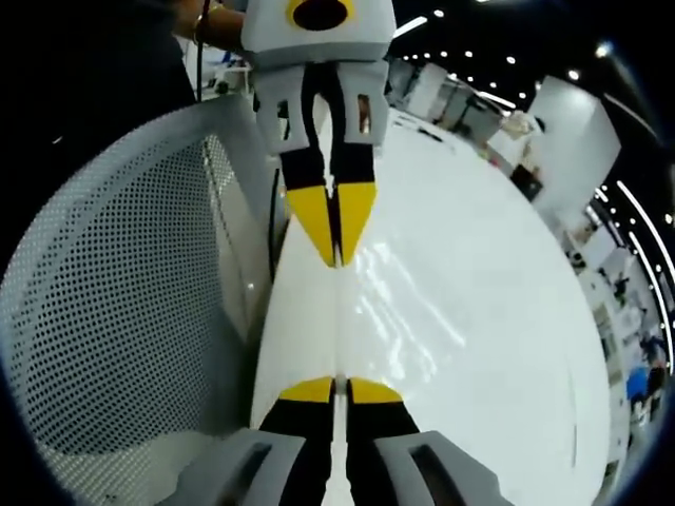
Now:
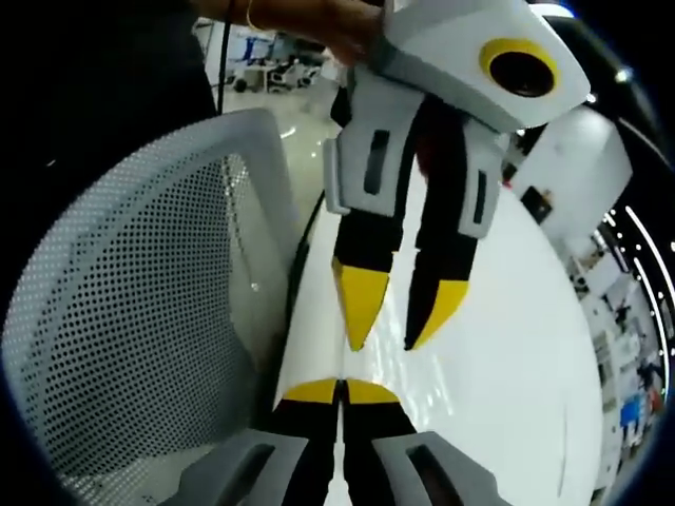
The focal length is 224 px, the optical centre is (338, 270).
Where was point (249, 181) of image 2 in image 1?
[228, 164]
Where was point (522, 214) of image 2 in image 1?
[512, 190]
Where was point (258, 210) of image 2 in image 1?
[240, 192]
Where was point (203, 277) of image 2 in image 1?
[187, 257]
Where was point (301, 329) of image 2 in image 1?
[290, 306]
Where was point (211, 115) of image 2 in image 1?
[189, 104]
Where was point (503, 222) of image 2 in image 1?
[492, 198]
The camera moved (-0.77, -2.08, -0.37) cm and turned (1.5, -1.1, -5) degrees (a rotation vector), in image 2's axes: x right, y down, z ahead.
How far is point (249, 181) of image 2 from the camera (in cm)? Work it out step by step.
Match in image 1: (228, 164)
Lens distortion: too large to triangulate
Depth by eye ≈ 17.7 cm
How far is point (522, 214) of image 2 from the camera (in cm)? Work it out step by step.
Match in image 1: (512, 190)
Lens distortion: too large to triangulate
Depth by eye ≈ 86.8 cm
